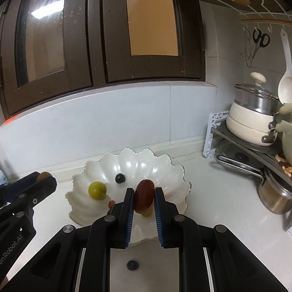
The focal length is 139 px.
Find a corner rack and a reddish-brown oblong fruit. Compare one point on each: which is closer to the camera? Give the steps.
Corner rack: at (238, 143), depth ≈ 29.9 cm
Reddish-brown oblong fruit: at (144, 196), depth ≈ 11.6 cm
Depths: 11.6 < 29.9
Answer: reddish-brown oblong fruit
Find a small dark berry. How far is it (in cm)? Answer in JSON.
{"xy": [120, 178], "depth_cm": 37.7}
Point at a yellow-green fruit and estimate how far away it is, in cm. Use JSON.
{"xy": [97, 190], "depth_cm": 31.6}
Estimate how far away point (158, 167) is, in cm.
38.1
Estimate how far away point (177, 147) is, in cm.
46.6
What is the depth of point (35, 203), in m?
0.086
